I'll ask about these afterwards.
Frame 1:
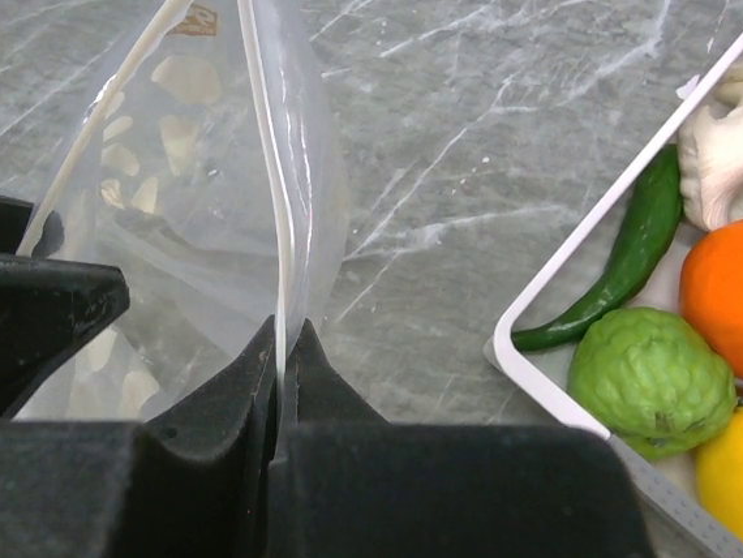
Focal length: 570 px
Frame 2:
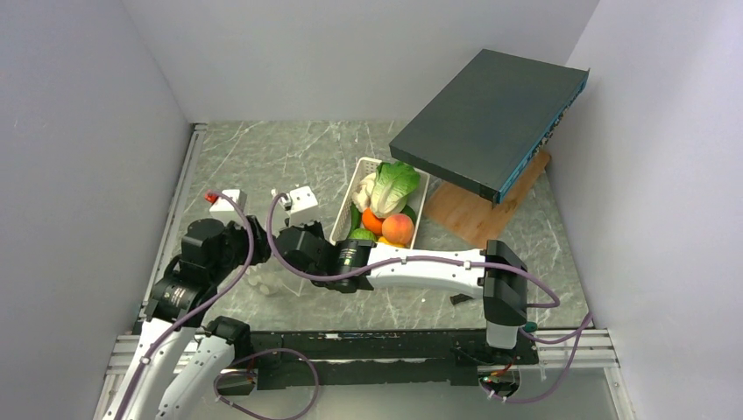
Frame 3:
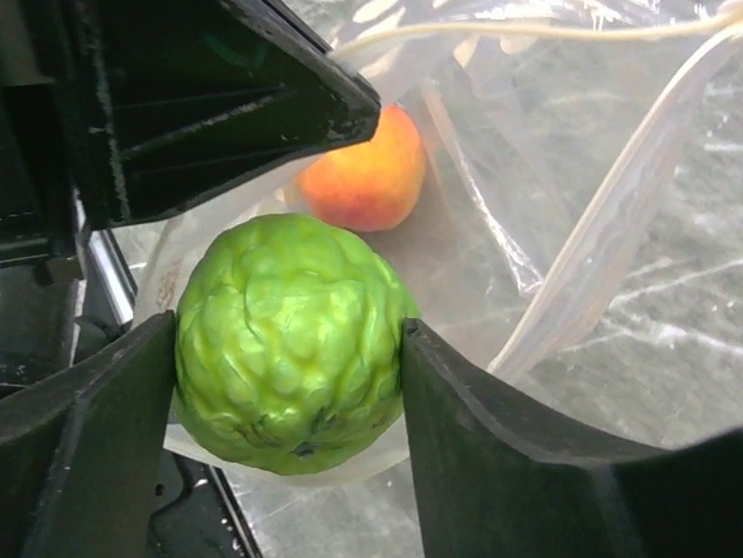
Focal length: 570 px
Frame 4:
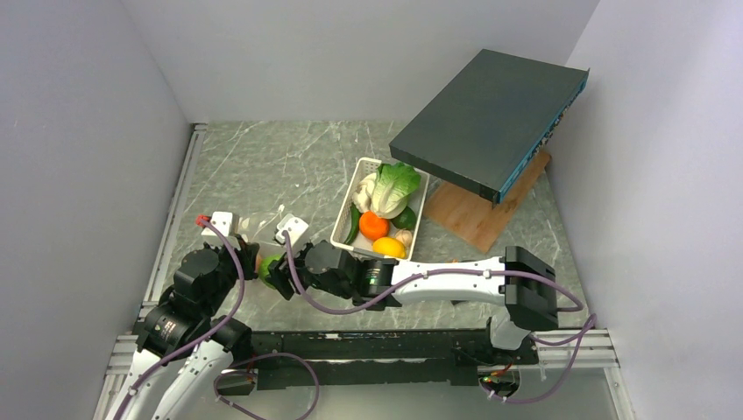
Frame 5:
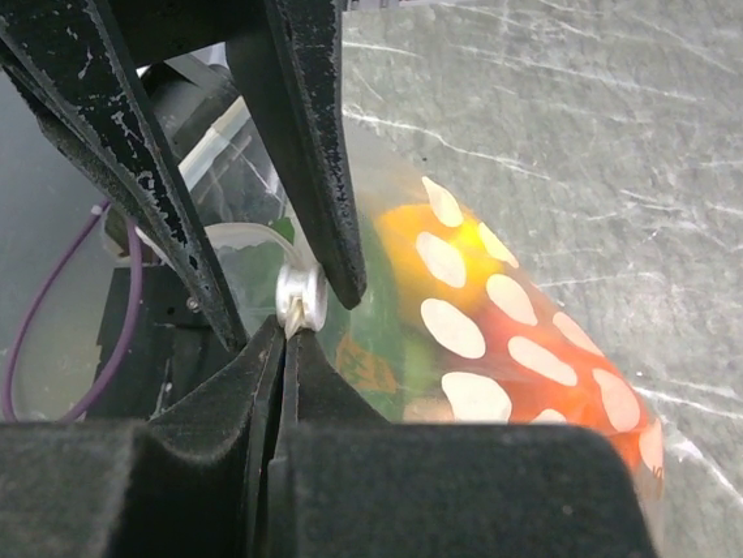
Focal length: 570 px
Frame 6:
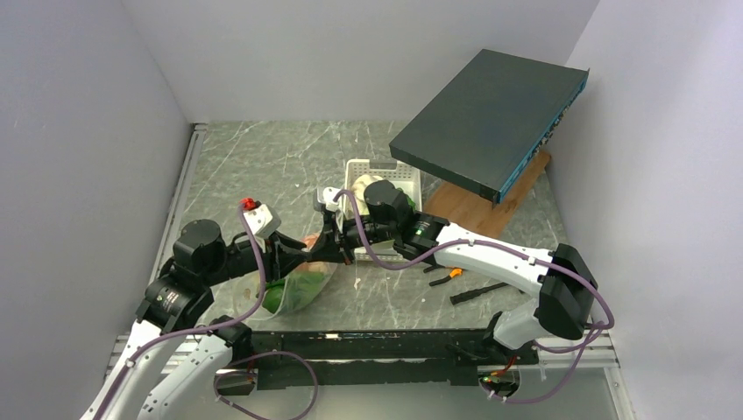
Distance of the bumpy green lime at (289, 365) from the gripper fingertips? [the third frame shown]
Roughly 27 millimetres.

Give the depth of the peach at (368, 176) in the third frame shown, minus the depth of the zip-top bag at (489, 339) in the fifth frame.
97 millimetres.

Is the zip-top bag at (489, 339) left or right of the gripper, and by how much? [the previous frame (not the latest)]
71 millimetres to the right.

